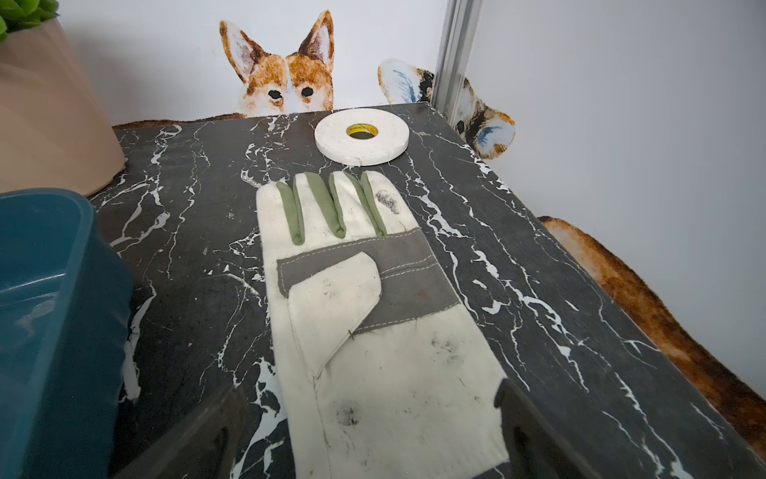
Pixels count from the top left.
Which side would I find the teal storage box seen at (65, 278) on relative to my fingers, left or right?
left
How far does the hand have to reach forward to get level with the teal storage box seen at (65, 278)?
0.044 m
